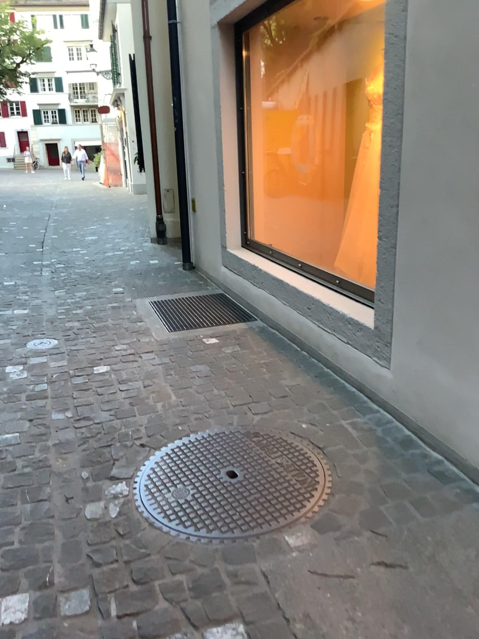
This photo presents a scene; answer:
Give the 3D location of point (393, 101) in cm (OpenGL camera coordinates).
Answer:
(59, 84, -222)

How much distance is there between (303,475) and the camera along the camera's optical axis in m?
2.16

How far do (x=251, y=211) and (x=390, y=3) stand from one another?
2.58m

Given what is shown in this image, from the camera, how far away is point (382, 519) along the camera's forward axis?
1895 millimetres

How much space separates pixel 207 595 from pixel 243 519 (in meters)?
0.35

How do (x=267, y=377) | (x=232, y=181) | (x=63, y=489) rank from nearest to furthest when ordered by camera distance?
(x=63, y=489), (x=267, y=377), (x=232, y=181)

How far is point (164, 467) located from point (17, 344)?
188 centimetres

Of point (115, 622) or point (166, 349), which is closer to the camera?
point (115, 622)

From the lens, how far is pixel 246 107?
446 centimetres

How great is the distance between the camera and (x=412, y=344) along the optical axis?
7.66 ft

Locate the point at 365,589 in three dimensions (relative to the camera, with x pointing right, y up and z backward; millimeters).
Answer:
(347, -742, -1602)

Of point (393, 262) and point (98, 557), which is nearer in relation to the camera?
point (98, 557)

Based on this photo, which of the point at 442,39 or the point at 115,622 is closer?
the point at 115,622

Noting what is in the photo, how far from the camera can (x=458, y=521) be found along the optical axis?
6.09 ft

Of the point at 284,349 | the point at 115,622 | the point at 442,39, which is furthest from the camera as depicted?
the point at 284,349

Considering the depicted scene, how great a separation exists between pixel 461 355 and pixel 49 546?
150cm

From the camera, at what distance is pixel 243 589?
5.31ft

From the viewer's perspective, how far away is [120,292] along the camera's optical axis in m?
4.89

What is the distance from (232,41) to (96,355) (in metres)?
2.61

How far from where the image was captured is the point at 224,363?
3278 millimetres

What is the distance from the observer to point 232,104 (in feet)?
14.7

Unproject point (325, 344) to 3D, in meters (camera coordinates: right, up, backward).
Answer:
(0.46, -0.13, -3.12)

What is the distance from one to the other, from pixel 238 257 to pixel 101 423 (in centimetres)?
217
